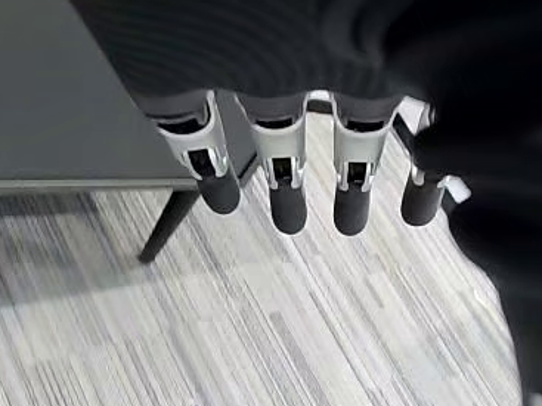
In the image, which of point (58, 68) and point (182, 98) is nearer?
point (182, 98)

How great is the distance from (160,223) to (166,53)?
0.67 metres

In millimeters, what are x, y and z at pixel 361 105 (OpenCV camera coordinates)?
(24, -25, 125)

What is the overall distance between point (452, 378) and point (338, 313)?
0.33m

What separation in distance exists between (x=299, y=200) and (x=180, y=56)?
10.5 centimetres

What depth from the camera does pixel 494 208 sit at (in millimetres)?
62

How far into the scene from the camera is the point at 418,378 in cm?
94.0

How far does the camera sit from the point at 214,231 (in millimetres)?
939

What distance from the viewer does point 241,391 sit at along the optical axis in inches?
28.33

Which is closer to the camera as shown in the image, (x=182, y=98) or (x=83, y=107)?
(x=182, y=98)

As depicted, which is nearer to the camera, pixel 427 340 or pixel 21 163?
pixel 21 163

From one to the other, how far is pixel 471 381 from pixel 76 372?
2.852 feet

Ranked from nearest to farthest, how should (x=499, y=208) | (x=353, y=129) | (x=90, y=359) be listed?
1. (x=499, y=208)
2. (x=353, y=129)
3. (x=90, y=359)

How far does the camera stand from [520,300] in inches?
2.46

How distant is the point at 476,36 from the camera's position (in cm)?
5.3

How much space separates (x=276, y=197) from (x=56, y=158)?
368 mm

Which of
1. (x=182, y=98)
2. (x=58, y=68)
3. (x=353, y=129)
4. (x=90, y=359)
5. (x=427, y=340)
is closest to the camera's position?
(x=182, y=98)

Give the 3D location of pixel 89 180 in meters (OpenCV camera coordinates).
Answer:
(-0.189, -0.019, 0.530)

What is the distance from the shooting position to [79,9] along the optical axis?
0.285 ft

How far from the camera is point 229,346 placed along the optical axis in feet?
2.53

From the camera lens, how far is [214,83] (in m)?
0.09

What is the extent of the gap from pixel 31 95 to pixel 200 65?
1.264 ft

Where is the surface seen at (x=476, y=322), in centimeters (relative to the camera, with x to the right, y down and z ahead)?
(57.7, 33.0, 120.6)
